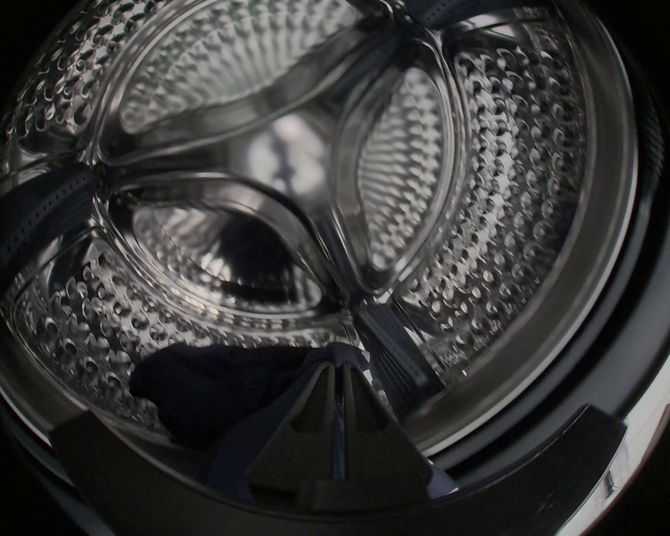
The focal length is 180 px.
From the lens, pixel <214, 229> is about 19.0 centimetres away.
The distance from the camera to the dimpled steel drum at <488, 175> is 16.0 centimetres.
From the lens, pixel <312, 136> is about 15.6 centimetres away.
